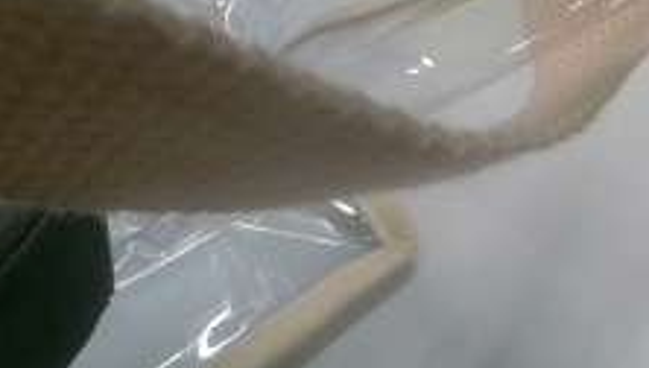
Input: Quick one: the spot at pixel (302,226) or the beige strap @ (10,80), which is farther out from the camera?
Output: The spot at pixel (302,226).
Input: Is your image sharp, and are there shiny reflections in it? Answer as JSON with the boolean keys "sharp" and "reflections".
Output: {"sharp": false, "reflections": true}
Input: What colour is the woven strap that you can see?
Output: Beige or tan
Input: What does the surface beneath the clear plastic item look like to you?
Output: A plain, pale grey or white surface
